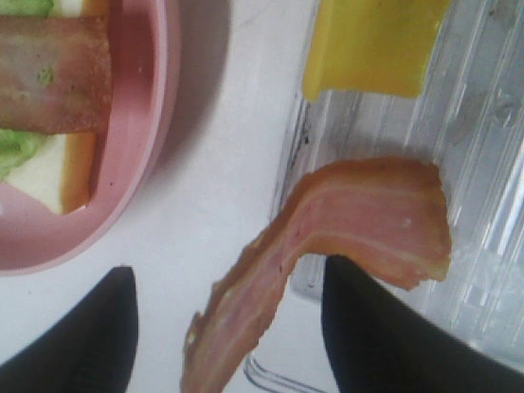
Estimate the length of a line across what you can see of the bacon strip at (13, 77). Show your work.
Real size ≈ 4.2 cm
Endpoints: (13, 128), (15, 16)
Size in the image = sqrt((15 - 13)^2 + (128 - 16)^2) = 112 px
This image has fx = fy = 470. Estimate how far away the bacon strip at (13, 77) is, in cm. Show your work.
Depth = focal length * real size / size in the image = 470 * 4.2 / 112 = 17.6 cm
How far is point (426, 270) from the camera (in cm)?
17.7
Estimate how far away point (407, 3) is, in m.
0.16
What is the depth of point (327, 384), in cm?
21.4
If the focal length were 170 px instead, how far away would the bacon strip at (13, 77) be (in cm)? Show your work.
Depth = focal length * real size / size in the image = 170 * 4.2 / 112 = 6.4 cm
